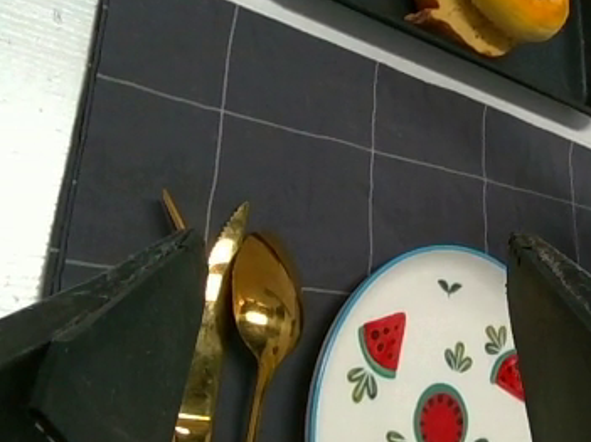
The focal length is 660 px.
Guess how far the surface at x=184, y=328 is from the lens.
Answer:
The surface at x=184, y=328 sits about 137 mm away.
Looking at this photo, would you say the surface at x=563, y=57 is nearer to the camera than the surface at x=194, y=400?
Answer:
nope
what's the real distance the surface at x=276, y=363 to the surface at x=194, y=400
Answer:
I'd say 42 mm.
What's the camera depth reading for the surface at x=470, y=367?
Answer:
Estimated at 399 mm.
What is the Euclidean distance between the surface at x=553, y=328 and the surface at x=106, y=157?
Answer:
Best guess: 249 mm.
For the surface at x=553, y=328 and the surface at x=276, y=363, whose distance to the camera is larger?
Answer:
I think the surface at x=276, y=363.
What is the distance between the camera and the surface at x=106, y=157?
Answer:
About 314 mm from the camera.
